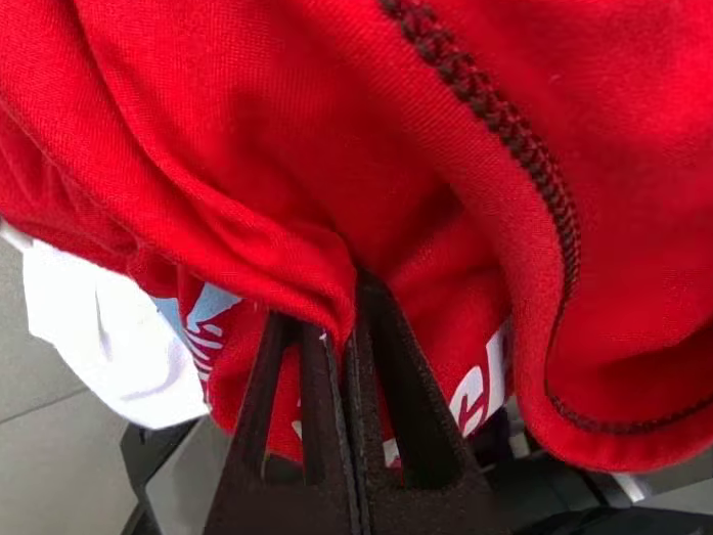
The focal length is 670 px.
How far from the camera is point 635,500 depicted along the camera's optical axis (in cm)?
40.2

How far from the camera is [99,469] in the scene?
0.775m

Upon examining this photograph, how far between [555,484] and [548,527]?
0.170 feet

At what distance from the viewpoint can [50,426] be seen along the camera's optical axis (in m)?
0.703

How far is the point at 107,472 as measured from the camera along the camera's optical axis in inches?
30.93

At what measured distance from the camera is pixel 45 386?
2.180 feet

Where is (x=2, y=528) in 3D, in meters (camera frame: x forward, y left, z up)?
(0.781, 0.455, -0.335)

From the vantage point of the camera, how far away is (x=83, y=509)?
813mm

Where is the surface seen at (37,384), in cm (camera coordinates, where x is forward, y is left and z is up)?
(65.9, 33.8, -12.3)

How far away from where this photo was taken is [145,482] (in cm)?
45.2

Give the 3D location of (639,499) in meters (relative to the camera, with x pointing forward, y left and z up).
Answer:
(0.382, -0.156, -0.130)

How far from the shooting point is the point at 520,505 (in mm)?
424

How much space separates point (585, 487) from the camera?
42.2cm
